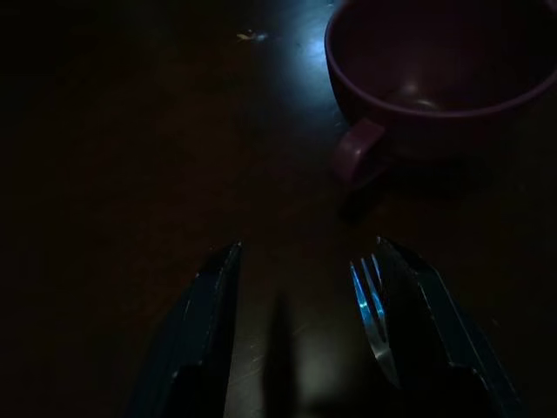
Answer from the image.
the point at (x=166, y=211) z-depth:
21.7 cm
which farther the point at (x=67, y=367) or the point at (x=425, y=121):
The point at (x=67, y=367)
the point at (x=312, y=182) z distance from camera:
21.3 cm
